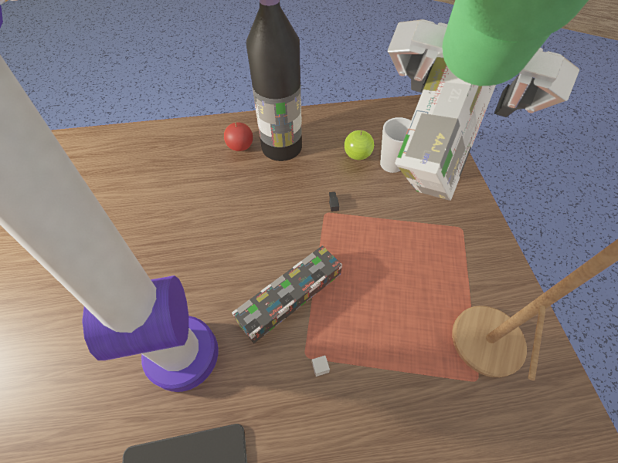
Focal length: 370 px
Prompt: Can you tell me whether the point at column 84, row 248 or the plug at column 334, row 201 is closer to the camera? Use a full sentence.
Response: The nearer to the camera, of the point at column 84, row 248 and the plug at column 334, row 201, is the point at column 84, row 248.

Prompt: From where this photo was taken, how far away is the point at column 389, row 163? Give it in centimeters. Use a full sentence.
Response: The distance from the camera to the point at column 389, row 163 is 72.9 centimetres.

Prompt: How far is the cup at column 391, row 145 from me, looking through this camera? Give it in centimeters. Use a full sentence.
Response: From the viewpoint of this photo, the cup at column 391, row 145 is 68.6 centimetres away.

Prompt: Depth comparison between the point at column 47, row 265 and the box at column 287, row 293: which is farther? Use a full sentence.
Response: Measured from the camera, the farther of the point at column 47, row 265 and the box at column 287, row 293 is the box at column 287, row 293.

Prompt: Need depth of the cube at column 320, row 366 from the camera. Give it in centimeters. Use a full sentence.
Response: The camera's distance to the cube at column 320, row 366 comes out to 52.7 centimetres.

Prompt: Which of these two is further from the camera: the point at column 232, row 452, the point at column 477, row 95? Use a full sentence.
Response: For the point at column 232, row 452 versus the point at column 477, row 95, the deeper object is the point at column 232, row 452.

